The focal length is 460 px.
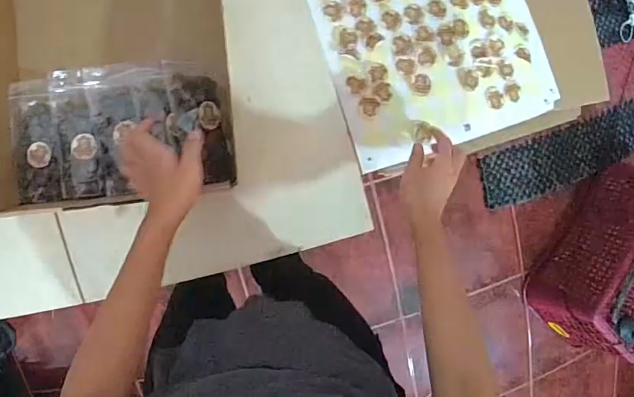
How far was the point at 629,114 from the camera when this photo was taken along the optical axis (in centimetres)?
133.5

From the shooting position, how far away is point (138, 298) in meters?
0.36

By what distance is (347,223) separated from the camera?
62.1 centimetres

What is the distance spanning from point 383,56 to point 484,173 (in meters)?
0.78

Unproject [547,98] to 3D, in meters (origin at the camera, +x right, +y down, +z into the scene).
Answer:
(0.362, -0.143, 0.637)

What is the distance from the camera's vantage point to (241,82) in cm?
58.1

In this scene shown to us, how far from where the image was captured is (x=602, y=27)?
1.32 m

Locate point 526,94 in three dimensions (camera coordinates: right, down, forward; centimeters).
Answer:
(31.9, -14.6, 62.7)

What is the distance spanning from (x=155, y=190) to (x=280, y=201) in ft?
0.70

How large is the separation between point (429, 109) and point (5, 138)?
0.58 meters

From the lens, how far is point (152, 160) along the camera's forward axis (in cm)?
42.3

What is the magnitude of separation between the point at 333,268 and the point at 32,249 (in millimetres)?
848

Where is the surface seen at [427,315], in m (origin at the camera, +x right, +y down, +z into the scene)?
(0.112, 0.116, 0.439)

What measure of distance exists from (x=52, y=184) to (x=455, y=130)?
554mm

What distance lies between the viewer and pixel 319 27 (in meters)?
0.60

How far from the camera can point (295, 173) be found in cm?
60.2

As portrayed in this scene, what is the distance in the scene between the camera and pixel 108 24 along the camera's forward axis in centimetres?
56.2
